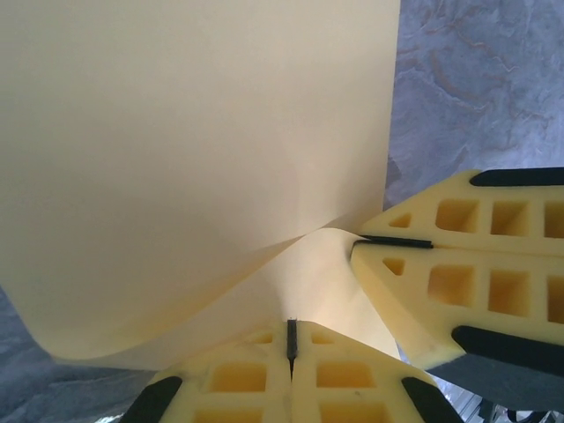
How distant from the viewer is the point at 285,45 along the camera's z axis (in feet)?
0.24

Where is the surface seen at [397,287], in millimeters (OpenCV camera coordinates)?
(28, 19, 88)

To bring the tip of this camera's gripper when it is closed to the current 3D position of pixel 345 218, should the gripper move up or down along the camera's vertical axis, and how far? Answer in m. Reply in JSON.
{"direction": "up", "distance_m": 0.033}

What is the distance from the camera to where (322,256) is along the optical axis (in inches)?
4.03

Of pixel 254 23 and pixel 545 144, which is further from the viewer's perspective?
pixel 545 144

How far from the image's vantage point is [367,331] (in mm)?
127

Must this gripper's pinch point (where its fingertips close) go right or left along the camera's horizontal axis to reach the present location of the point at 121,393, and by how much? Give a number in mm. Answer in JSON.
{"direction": "left", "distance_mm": 37}

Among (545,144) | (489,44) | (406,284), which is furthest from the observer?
(545,144)

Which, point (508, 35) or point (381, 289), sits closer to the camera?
point (381, 289)

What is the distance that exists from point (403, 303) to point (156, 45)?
77 mm

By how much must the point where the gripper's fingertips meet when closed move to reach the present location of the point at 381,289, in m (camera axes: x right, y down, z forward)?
(0.024, -0.014, 0.001)

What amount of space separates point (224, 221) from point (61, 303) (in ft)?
0.11

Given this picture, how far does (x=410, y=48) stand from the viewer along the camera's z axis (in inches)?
3.96

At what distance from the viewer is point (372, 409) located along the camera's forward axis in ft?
0.19

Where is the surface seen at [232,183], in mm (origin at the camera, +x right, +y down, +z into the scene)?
(-12, -6, 76)

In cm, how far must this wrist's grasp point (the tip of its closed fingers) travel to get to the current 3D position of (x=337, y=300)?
2.5

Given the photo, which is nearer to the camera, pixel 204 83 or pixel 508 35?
pixel 204 83

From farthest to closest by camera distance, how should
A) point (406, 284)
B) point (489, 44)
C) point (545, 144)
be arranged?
point (545, 144) > point (489, 44) > point (406, 284)

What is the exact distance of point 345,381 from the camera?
71 millimetres

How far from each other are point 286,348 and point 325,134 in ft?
0.17

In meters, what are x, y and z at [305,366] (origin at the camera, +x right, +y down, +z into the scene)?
(0.004, 0.030, 0.066)

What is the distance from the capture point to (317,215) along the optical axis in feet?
0.32

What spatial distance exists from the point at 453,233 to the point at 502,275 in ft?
0.05

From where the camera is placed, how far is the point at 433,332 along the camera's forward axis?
78 millimetres

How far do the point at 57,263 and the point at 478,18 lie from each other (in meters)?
0.14

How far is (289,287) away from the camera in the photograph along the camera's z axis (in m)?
0.10
